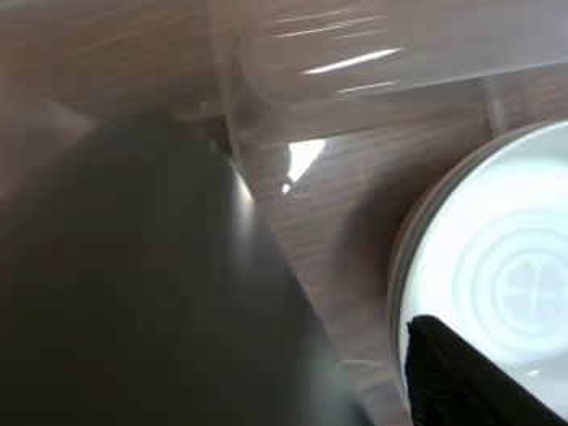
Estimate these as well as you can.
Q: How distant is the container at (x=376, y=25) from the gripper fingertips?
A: 6.0 in
